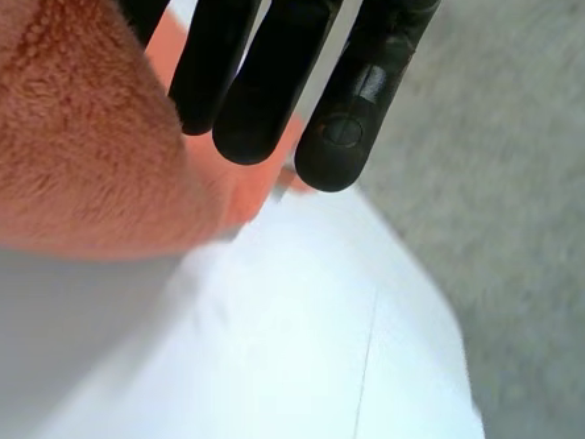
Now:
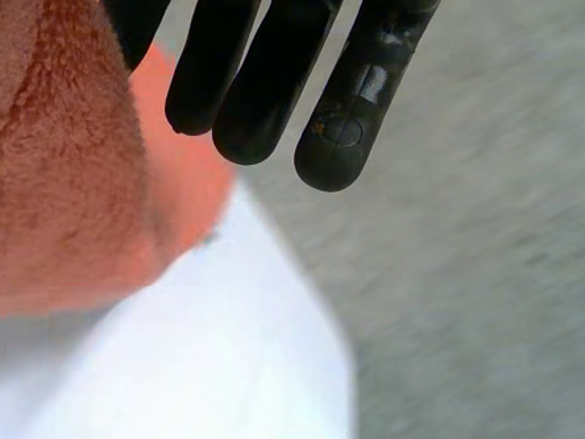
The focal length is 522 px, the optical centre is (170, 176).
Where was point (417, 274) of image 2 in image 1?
[519, 231]
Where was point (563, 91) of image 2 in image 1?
out of view
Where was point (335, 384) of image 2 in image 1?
[444, 346]
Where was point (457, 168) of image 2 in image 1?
[555, 114]
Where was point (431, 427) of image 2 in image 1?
[551, 393]
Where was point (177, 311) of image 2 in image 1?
[287, 268]
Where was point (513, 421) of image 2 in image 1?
out of view
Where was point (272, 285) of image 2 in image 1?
[367, 250]
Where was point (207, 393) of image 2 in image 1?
[327, 344]
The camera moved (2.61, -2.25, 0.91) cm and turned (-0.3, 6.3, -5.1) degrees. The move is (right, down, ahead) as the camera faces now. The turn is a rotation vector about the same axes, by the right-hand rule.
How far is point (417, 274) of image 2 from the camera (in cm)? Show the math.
In image 1: (519, 231)
Lens distortion: small
Corrected for the turn = (519, 231) rotated by (0.3, -6.3, 5.1) degrees = (436, 251)
Disparity in y = 251 - 274 = -23 px
Pixels from centre = 251 - 176 = 75 px
Depth = (focal length * move down - pixels from centre * move ahead) / disparity = (522 * (-2.25) - 75 * 0.91) / (-23) = (-1174.5 - 68.25) / (-23) = -1242.75 / (-23) = 54.0 cm
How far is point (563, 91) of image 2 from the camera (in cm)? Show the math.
In image 1: out of view, so can't triangulate
Estimated depth ≈ 46.6 cm
